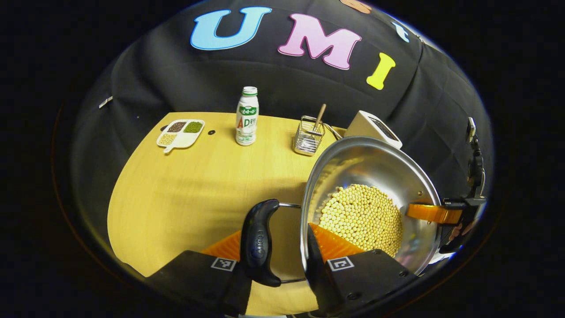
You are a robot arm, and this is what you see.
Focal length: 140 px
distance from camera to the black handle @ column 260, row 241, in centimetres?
8.0 cm.
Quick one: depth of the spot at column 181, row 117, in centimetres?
48.7 cm.
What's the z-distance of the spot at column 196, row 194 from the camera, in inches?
11.5 in.
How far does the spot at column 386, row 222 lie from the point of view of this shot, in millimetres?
177 mm.
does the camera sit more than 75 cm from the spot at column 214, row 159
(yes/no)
No.
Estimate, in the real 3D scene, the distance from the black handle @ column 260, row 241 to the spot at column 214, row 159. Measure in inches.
14.1 in.
